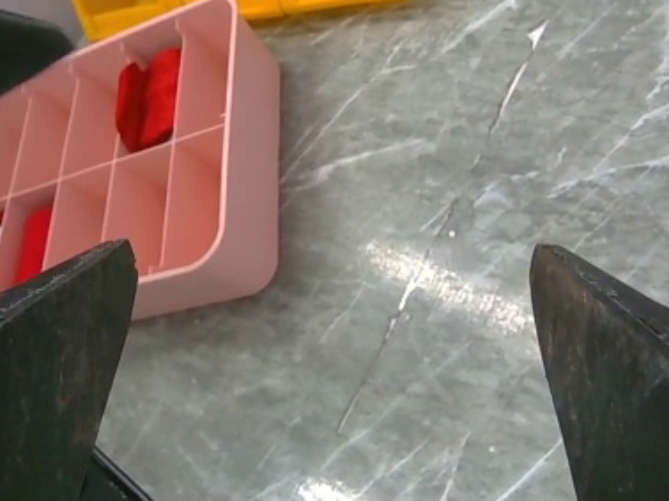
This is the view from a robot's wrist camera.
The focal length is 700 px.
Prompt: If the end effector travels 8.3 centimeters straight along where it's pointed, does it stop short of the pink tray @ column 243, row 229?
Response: yes

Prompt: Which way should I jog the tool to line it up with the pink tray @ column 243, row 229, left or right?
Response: left

